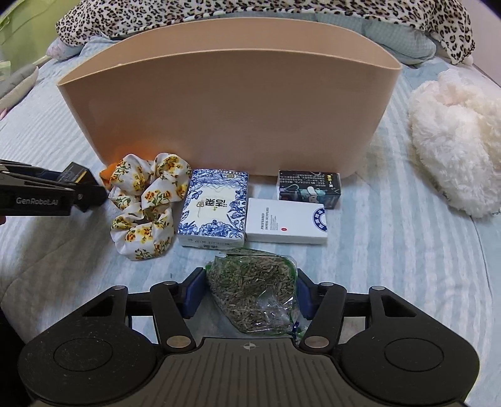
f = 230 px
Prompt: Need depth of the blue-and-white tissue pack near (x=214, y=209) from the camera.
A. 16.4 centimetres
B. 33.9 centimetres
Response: A.

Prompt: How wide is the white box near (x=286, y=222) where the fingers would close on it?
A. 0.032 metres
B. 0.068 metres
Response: A.

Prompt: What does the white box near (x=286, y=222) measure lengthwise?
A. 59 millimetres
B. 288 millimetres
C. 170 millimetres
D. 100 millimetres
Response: A.

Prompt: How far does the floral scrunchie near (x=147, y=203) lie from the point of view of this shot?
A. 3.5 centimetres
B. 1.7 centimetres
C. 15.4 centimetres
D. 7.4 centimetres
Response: C.

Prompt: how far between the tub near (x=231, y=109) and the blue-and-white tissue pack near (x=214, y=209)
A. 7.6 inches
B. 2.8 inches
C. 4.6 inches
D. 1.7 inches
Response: B.

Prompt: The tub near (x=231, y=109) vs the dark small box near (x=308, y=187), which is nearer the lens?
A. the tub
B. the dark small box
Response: A.

